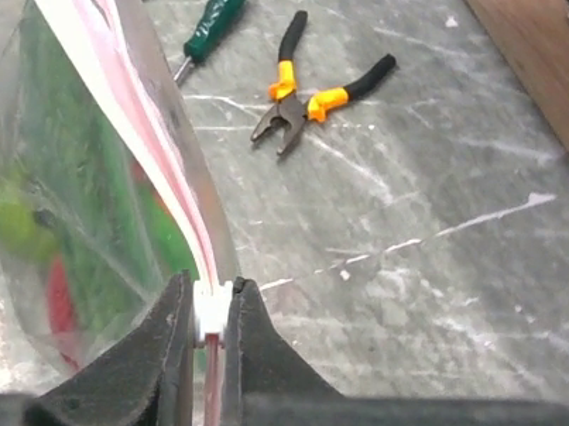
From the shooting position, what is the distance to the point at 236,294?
0.128 metres

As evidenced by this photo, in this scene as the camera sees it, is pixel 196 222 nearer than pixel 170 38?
Yes

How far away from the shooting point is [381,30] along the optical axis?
0.539 metres

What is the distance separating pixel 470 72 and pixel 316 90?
132mm

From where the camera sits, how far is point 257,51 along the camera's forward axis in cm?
52.0

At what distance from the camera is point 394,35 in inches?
21.16

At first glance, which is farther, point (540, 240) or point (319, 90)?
point (319, 90)

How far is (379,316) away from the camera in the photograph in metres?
0.428

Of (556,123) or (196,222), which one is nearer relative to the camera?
(196,222)

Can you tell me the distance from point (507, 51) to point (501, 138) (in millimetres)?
85

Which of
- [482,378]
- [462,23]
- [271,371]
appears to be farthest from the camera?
[462,23]

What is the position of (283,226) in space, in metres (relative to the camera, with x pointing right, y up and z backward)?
(-0.002, -0.010, -0.452)

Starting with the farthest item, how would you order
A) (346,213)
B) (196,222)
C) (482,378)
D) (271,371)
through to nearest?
(346,213), (482,378), (196,222), (271,371)

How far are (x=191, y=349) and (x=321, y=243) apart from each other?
35.5cm

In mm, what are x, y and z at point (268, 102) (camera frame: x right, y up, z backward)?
(-14, 90, -498)

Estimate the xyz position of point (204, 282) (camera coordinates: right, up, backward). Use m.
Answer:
(-0.018, -0.015, -0.134)

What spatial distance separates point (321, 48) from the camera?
526 mm

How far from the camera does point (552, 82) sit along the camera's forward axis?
0.515 m

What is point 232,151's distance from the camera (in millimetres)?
476

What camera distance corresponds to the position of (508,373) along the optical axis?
16.46 inches

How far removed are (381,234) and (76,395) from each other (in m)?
0.392

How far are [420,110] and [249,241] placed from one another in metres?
0.181

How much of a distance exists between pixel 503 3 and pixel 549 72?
7.8cm
